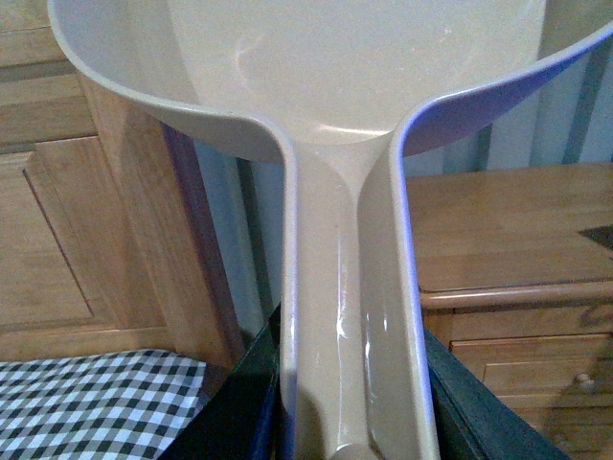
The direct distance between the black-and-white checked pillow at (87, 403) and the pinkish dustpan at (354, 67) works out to 36.4 centimetres.
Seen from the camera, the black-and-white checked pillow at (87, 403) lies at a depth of 34.7 centimetres.
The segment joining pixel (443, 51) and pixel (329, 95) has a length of 5.5 centimetres.
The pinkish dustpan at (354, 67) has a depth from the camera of 17.6 centimetres.
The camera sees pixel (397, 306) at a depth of 7.6 centimetres.
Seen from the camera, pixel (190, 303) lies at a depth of 39.9 centimetres.
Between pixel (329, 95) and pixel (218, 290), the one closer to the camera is pixel (329, 95).
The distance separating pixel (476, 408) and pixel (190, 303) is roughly 36.8 centimetres.
